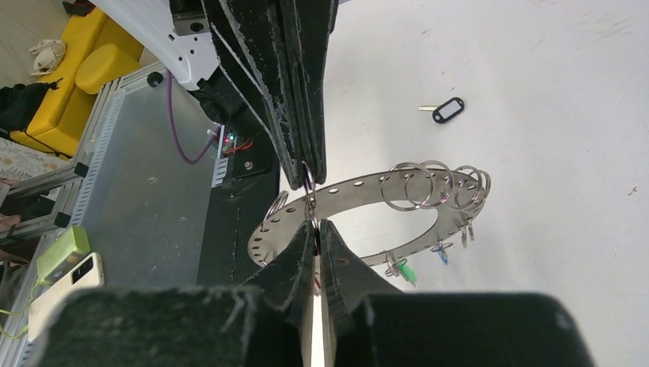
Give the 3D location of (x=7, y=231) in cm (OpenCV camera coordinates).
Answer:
(-71.7, 10.9, 76.1)

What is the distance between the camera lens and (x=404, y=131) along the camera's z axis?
1.601 feet

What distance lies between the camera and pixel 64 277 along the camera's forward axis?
0.620 m

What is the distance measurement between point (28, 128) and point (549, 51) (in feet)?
8.687

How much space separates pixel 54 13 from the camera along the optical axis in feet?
8.395

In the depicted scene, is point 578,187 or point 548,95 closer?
point 578,187

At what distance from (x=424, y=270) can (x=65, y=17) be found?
3382mm

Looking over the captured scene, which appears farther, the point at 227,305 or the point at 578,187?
the point at 578,187

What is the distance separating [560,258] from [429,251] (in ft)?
0.419

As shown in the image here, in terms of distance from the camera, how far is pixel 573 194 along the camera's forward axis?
14.43 inches

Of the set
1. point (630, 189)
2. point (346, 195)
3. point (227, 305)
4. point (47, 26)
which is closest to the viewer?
point (227, 305)

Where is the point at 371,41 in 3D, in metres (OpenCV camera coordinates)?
(0.081, -0.247, 0.599)

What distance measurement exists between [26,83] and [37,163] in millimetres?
620

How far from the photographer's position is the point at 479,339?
3.0 cm

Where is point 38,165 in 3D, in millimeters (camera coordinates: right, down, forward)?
(-1794, -113, 2118)

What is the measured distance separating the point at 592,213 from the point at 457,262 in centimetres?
14.3

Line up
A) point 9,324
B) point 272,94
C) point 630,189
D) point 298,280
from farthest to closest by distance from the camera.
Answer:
point 9,324 → point 630,189 → point 272,94 → point 298,280

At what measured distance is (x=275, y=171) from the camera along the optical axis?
545 millimetres

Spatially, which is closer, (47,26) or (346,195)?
(346,195)

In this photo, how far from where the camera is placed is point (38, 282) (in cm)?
63.3

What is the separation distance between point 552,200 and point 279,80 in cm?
36.1

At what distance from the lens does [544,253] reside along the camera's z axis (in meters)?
0.351

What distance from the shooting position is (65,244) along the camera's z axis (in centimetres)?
63.9
